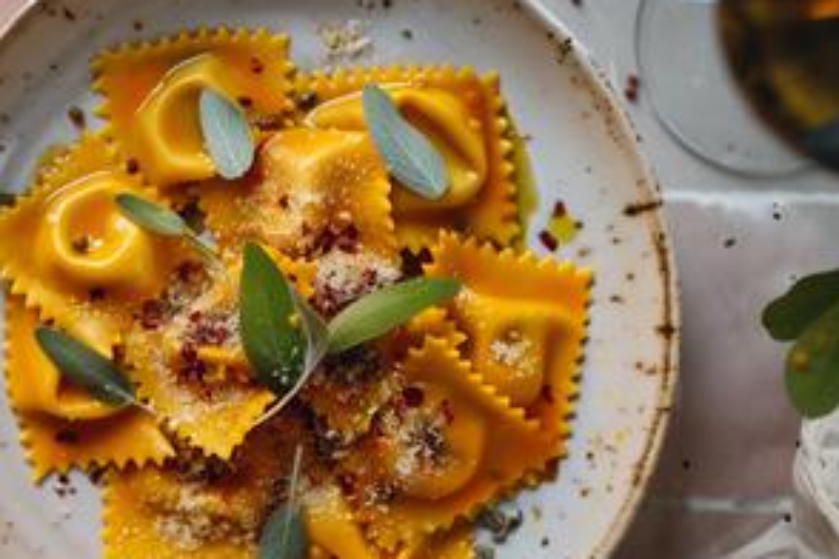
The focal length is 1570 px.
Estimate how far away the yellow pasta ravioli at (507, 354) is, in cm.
55.2
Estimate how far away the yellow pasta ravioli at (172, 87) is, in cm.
55.6
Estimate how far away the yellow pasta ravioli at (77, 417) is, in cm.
55.6
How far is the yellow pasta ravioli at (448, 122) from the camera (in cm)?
55.3
